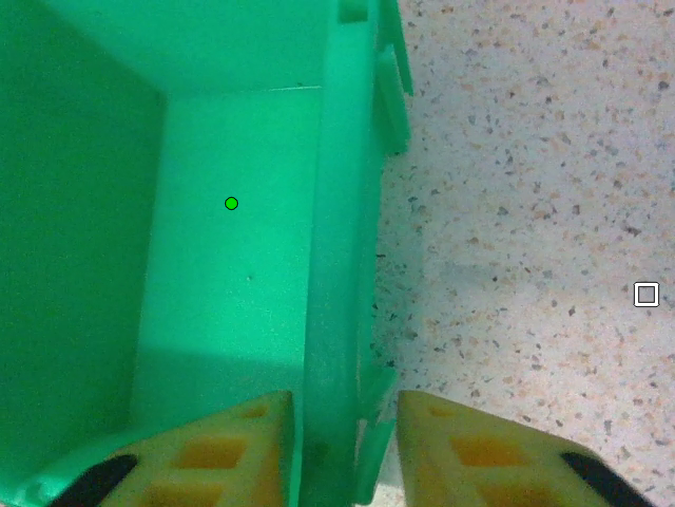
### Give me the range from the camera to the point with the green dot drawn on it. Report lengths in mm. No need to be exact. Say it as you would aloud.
One hundred sixty-nine millimetres

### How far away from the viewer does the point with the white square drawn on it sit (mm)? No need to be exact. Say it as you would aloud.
One hundred thirty-two millimetres

